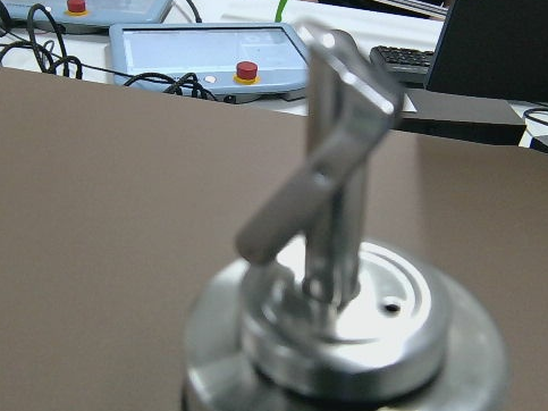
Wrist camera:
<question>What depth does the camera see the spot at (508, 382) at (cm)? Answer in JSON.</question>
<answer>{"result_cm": 29.1}</answer>
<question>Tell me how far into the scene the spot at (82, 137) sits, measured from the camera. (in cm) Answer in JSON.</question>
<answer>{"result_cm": 42.8}</answer>
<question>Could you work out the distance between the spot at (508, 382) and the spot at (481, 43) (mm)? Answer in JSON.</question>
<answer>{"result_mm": 314}</answer>
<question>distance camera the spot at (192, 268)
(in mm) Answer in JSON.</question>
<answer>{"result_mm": 331}</answer>
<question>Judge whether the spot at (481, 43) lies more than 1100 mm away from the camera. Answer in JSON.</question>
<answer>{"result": false}</answer>
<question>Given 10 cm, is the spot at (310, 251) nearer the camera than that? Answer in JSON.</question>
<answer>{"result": false}</answer>
